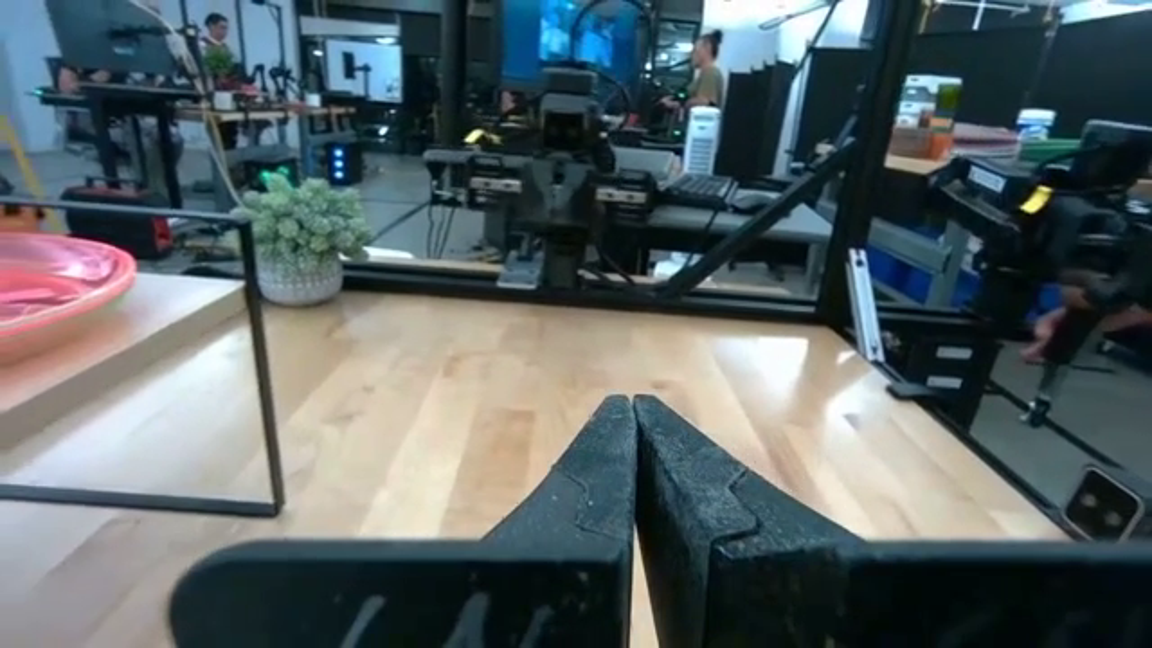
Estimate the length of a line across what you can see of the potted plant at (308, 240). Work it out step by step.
True span ≈ 13.8 cm
Opposite edges: (288, 180), (328, 298)
Span in the image = sqrt((328 - 288)^2 + (298 - 180)^2) = 125 px
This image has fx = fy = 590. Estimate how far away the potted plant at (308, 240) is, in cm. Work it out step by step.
Distance = focal length * true span / span in the image = 590 * 13.8 / 125 = 65.1 cm
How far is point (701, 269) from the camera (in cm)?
75.8
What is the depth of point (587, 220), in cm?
56.4
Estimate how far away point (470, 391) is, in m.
0.52
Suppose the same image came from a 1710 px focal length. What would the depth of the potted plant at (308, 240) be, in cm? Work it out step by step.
Distance = focal length * true span / span in the image = 1710 * 13.8 / 125 = 188.8 cm
